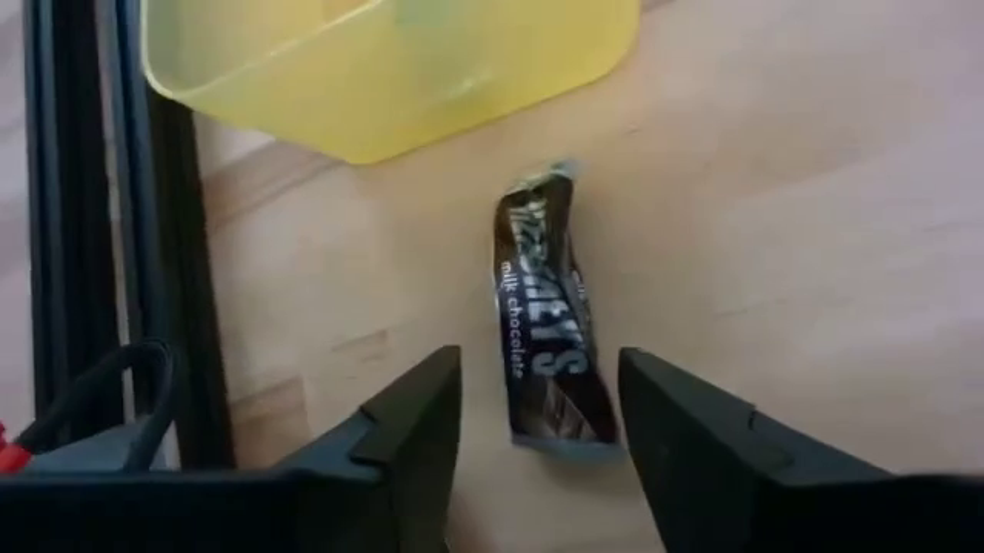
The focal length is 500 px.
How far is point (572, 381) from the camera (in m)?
0.12
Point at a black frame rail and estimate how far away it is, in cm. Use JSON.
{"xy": [93, 231], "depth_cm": 19.9}
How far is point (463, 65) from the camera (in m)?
0.13
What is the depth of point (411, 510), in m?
0.07
